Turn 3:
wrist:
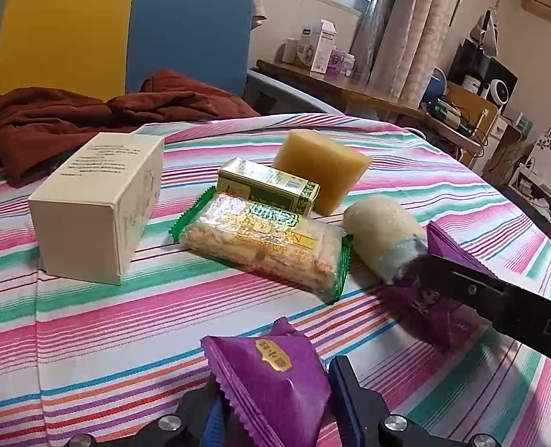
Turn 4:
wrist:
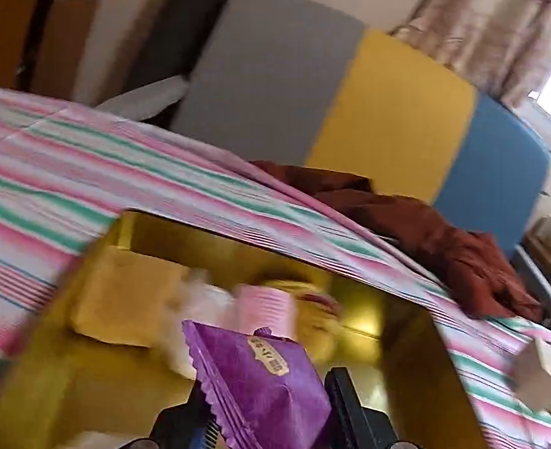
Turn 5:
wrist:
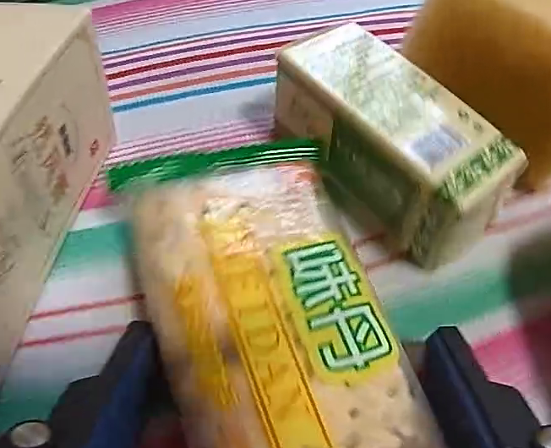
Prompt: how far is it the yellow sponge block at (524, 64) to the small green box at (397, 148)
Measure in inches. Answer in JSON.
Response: {"value_in": 1.9}

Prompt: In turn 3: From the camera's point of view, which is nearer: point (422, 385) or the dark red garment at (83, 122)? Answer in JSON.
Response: {"value": "point (422, 385)"}

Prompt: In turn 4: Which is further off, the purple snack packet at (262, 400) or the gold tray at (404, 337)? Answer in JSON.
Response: {"value": "gold tray"}

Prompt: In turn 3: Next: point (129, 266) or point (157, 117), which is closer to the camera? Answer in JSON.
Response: {"value": "point (129, 266)"}

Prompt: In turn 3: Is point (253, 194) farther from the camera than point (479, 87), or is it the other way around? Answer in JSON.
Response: {"value": "point (479, 87)"}

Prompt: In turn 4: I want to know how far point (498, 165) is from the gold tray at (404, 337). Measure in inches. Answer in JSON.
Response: {"value_in": 37.6}

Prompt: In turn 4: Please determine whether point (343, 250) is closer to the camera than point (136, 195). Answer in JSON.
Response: {"value": false}

